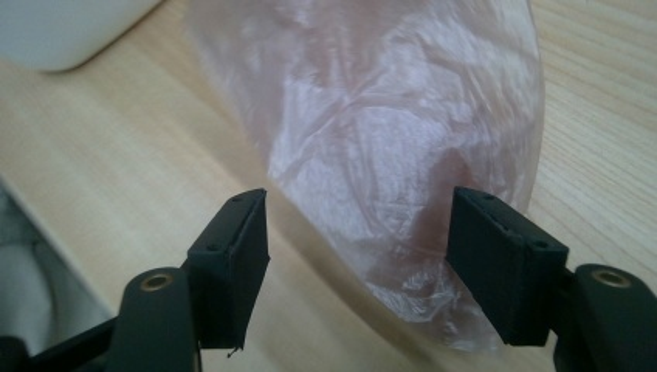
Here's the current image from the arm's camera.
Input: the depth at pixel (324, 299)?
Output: Approximately 115 mm.
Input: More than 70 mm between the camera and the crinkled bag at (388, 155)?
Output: Yes.
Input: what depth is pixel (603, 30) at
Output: Approximately 135 mm.
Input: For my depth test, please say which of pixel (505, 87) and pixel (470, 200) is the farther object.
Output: Pixel (505, 87).
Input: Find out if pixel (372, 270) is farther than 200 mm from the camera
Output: No.
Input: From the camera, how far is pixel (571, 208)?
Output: Approximately 115 mm.
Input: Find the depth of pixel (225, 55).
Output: Approximately 146 mm.
